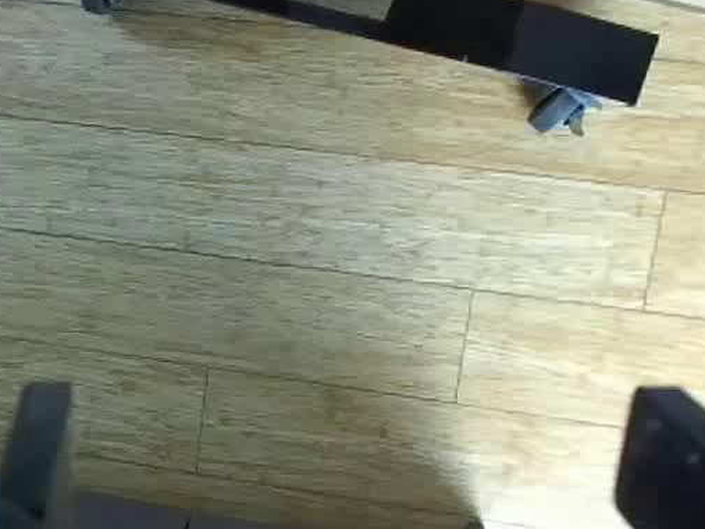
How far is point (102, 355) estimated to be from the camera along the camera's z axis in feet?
3.931

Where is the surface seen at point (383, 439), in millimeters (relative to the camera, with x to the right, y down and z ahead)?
(33, 205, 1213)

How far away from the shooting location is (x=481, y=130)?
3.868ft

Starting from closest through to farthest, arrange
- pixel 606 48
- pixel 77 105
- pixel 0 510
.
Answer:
pixel 0 510
pixel 606 48
pixel 77 105

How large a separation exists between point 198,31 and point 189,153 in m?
0.137

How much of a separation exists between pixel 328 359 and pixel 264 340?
78mm

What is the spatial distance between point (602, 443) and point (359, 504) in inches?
11.03

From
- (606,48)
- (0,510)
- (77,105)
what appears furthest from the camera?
(77,105)

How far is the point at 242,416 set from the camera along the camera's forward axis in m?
1.209

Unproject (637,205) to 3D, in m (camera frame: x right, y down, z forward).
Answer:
(0.299, -0.062, 1.190)

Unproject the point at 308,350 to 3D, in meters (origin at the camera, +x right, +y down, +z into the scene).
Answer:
(-0.053, 0.100, 1.202)

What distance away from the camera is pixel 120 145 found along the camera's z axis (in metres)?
1.173

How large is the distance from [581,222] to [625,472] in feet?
3.422

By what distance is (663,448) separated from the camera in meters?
0.158

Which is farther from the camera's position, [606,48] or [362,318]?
[362,318]

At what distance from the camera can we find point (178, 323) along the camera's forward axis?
1196 millimetres

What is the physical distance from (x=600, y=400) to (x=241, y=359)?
0.403 meters

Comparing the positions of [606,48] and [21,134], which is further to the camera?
[21,134]

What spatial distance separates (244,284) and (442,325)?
0.231 meters

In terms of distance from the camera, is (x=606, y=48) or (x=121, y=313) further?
(x=121, y=313)

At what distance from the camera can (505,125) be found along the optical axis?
1.179 m

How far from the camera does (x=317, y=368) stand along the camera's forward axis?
1.204 metres

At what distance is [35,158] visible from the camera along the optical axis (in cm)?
117.2
